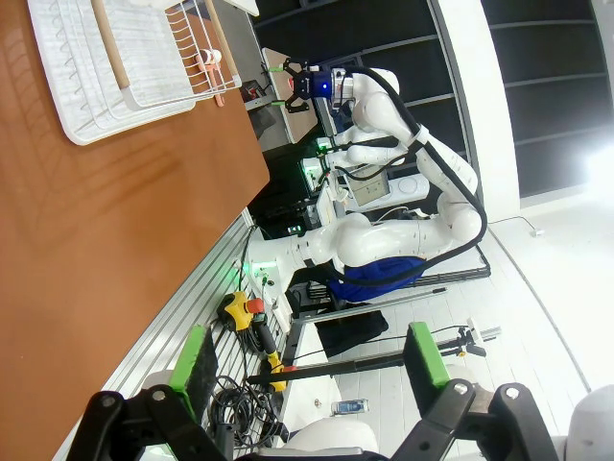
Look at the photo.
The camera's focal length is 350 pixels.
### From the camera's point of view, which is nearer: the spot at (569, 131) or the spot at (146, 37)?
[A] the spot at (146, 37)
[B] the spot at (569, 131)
A

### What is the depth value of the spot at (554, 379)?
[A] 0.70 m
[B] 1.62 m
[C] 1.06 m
B

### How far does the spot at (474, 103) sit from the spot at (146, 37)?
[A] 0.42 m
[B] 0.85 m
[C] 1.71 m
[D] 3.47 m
D

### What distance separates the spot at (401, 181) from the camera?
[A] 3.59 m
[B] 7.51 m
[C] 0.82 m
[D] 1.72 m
A

